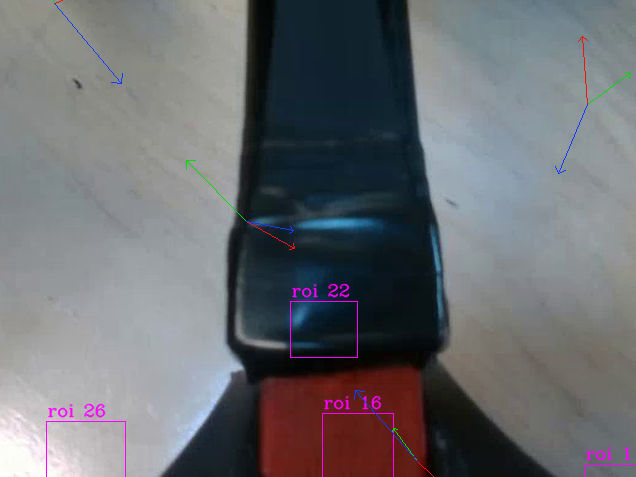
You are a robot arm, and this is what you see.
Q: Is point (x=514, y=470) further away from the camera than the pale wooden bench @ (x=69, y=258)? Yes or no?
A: No.
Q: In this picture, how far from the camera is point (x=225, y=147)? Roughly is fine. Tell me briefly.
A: Roughly 25 cm from the viewpoint.
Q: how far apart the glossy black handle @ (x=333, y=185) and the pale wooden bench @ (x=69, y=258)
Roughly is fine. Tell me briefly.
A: ~17 cm
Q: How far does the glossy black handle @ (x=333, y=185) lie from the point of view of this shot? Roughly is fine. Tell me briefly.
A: About 9 cm from the camera.
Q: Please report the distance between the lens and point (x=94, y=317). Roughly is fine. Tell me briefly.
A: Maybe 23 cm.
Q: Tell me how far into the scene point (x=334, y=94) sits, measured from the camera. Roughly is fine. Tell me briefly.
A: 9 cm.
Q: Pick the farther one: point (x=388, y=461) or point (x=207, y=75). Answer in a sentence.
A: Point (x=207, y=75) is deeper.
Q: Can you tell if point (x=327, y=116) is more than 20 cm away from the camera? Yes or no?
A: No.
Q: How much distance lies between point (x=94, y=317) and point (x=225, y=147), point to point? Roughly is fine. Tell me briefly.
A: Around 7 cm.
